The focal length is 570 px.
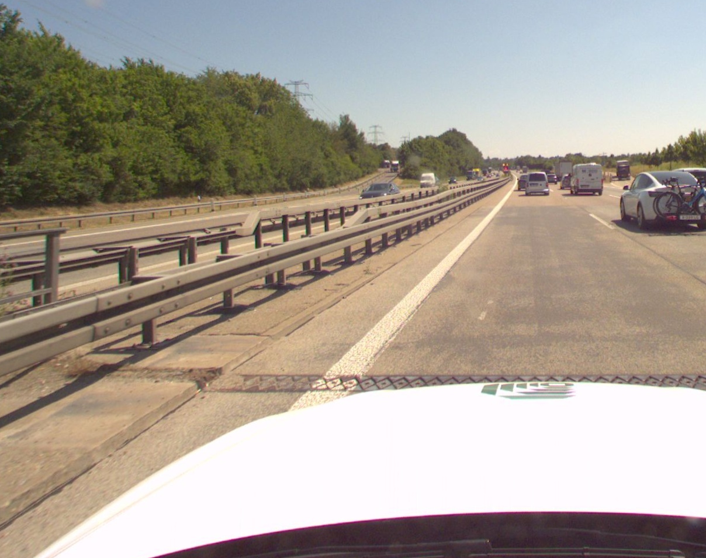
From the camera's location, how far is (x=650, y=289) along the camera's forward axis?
668cm

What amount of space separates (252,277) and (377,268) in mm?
3445

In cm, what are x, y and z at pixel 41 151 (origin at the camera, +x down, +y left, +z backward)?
(-753, 1675, -3789)

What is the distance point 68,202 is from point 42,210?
256 cm

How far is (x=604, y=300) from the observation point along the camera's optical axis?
6.31m

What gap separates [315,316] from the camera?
671 centimetres

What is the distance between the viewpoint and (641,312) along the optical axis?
566 cm

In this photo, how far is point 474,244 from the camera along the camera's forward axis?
1262cm

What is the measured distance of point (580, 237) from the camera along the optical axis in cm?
1273

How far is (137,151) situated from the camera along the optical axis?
47.5m

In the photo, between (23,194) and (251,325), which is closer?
(251,325)

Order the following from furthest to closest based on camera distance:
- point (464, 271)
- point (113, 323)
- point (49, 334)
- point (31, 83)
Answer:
1. point (31, 83)
2. point (464, 271)
3. point (113, 323)
4. point (49, 334)

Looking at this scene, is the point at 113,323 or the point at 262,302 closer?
the point at 113,323

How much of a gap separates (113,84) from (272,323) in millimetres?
48109

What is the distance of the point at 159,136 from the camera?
49.3 meters

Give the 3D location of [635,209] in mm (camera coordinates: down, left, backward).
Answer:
(-1780, -8083, -14916)

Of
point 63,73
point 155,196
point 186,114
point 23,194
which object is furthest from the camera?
point 186,114

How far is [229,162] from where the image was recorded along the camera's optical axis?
65.0 metres

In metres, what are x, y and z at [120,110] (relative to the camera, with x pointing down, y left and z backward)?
(-11.54, 15.02, -43.38)

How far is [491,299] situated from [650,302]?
6.19 feet

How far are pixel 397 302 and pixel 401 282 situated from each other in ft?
4.63

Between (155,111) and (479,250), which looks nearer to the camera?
(479,250)

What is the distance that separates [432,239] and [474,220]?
5.56 metres
